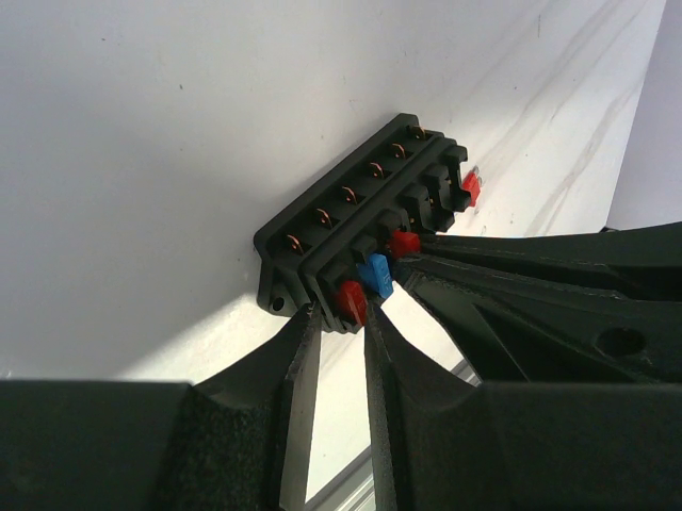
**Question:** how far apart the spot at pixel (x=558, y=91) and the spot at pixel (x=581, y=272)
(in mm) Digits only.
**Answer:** 259

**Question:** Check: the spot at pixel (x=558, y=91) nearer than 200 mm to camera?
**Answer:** no

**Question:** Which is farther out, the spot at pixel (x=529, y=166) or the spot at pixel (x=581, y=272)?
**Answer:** spot at pixel (x=529, y=166)

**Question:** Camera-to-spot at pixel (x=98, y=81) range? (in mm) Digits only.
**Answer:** 101

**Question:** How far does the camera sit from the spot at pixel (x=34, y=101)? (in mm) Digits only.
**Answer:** 94

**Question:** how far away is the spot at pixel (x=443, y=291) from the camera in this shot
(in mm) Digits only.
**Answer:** 137

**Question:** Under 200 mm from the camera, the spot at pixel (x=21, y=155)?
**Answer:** yes

